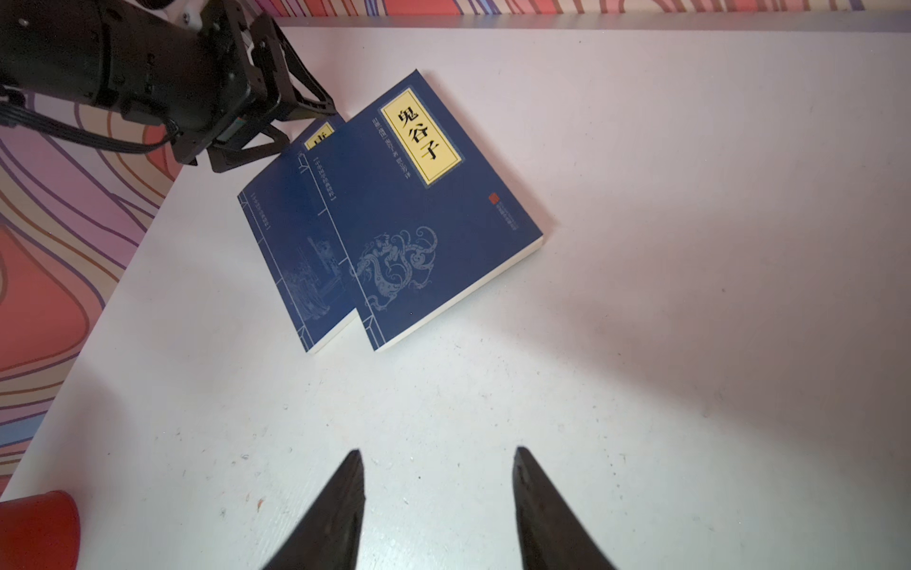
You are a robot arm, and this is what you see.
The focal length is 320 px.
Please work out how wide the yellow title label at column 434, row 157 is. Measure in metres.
0.031 m, roughly.

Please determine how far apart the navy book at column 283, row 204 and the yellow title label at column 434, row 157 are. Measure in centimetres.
Approximately 14.9 cm.

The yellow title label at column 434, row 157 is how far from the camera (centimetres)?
Looks like 25.2 cm.

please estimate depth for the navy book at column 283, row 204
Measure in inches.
About 11.6 in from the camera.

